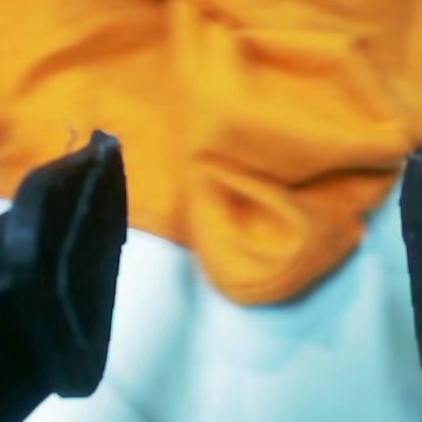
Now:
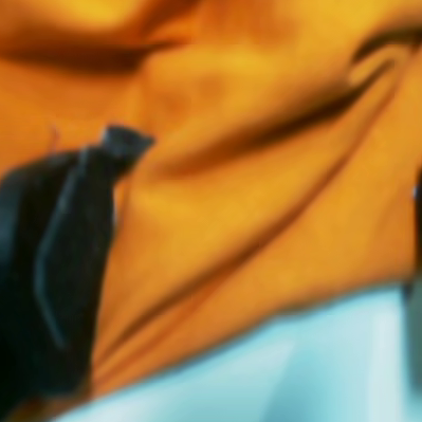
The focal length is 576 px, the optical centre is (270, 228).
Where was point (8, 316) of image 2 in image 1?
on the gripper
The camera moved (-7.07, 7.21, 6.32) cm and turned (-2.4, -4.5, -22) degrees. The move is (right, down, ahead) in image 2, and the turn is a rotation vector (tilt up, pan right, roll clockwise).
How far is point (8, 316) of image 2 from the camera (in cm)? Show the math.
Match in image 1: it moves with the camera, so can't triangulate
Depth ≈ 7.4 cm
